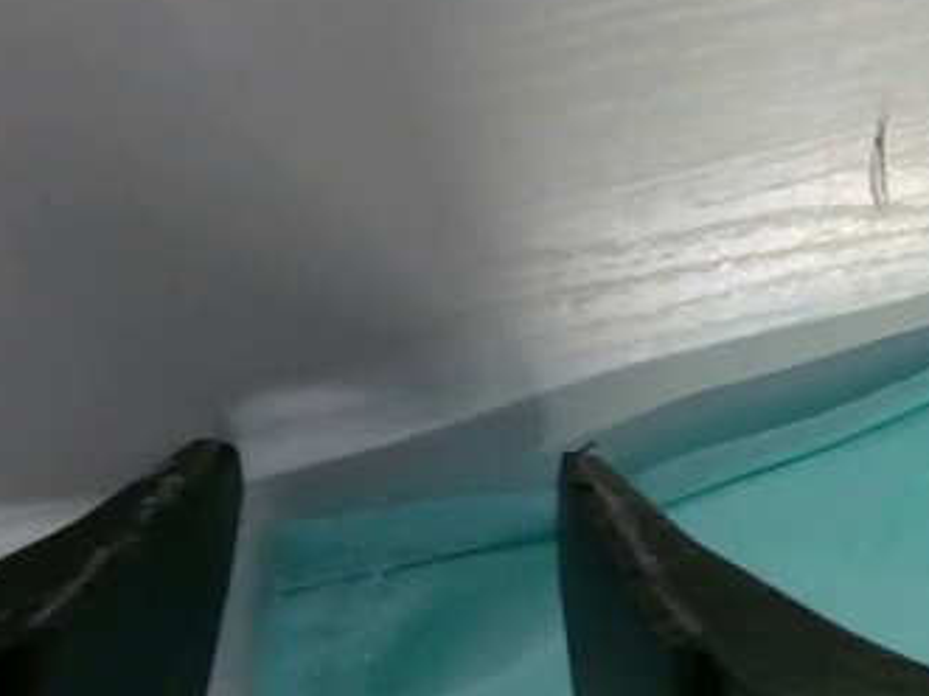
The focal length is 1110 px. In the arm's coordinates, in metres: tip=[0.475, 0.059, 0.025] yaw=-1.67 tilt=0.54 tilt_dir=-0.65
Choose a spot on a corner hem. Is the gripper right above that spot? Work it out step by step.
Corner hem: at (377, 593)
Spot straight below the gripper: (372, 444)
Gap right in the picture: about 0.001 m
Gap up in the picture: about -0.026 m
Picture right, in the arm's axes = (cos(yaw), sin(yaw)) = (cos(-1.67), sin(-1.67)) = (-0.099, -0.995)
Picture up, in the arm's axes = (-sin(yaw), cos(yaw)) = (0.995, -0.099)
Move = gap right * picture right + gap up * picture up = 0.001 * (-0.099, -0.995) + (-0.026) * (0.995, -0.099) = (-0.026, 0.002) m
Target = tip + move = (0.475, 0.059) + (-0.026, 0.002) = (0.449, 0.061) m
Distance to move = sqrt((-0.026)^2 + 0.002^2) = 0.026 m
Lined up (within 0.02 m)? 0.026 >= 0.02, so no
